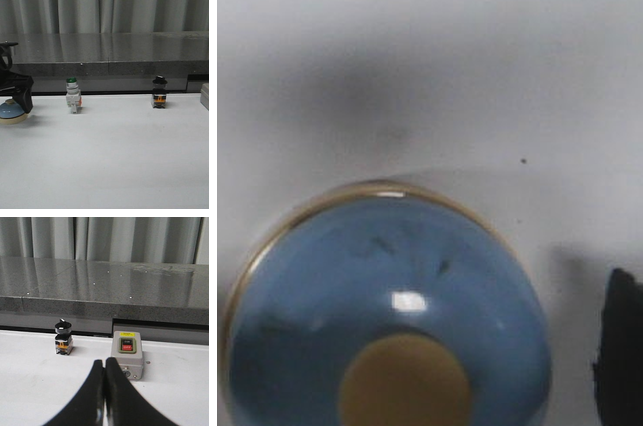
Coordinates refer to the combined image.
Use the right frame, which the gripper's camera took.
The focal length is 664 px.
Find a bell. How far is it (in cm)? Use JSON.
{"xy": [388, 358], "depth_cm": 10.1}
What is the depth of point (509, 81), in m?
0.147
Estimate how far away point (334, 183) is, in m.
0.143
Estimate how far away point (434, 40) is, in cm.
14.6
